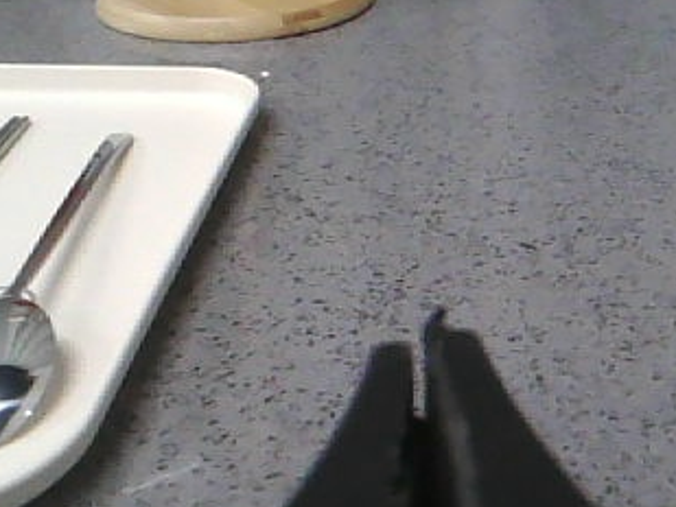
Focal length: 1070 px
[request] Estimate how far from the lens the tray at 184,182 is. Report lengths in inches.
[reply] 15.2 inches
[request] Between the point at 541,499 and the point at 432,57, which is further from where the shot was taken?
[reply] the point at 432,57
[request] Which of these is closer to the viewer: the point at 29,376 or the point at 342,127?
[reply] the point at 29,376
[request] What is the true 3D distance from the point at 359,422 to the tray at 184,182, in inches?
[reply] 11.8 inches
